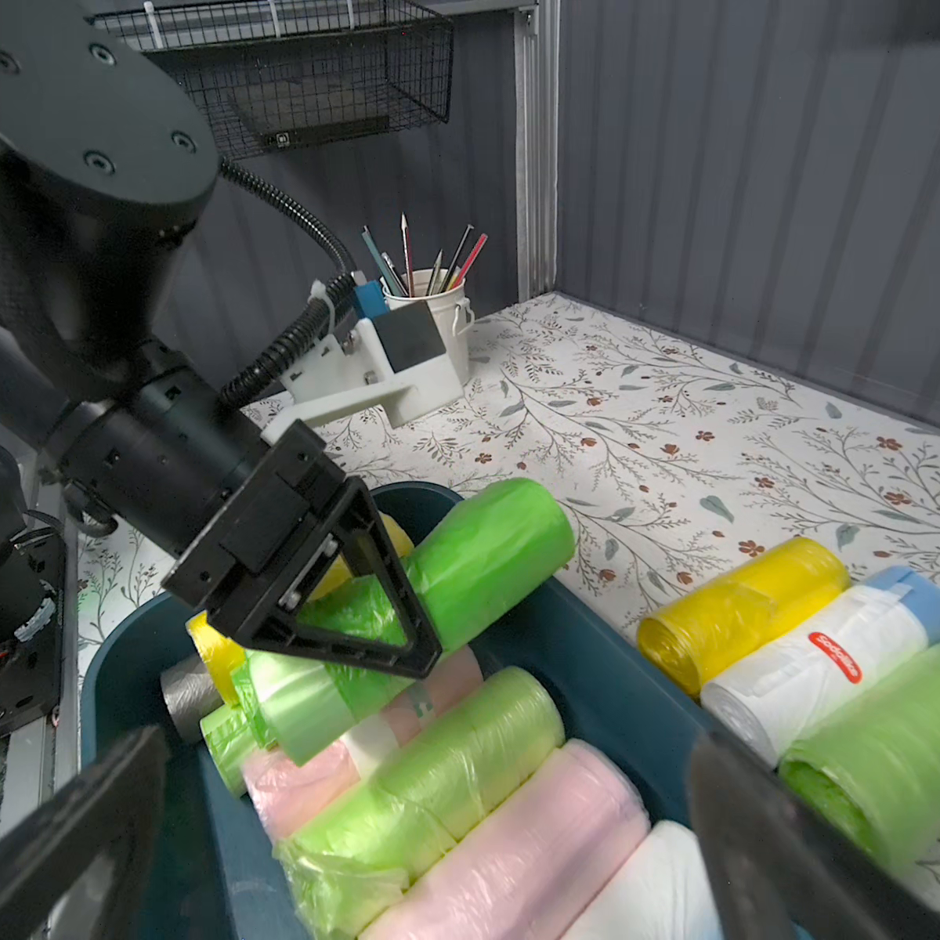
Relative to the end effector, the yellow roll located at 711,628 falls on the right.
The remaining forward travel before the fingers are even with the green roll located at 904,755 is 9.3cm.
The horizontal offset in the image from the tool tip to the green roll located at 904,755 is 20.9cm to the right.
The fingertips would draw even with the yellow roll located at 711,628 after a forward move of 17.0cm.
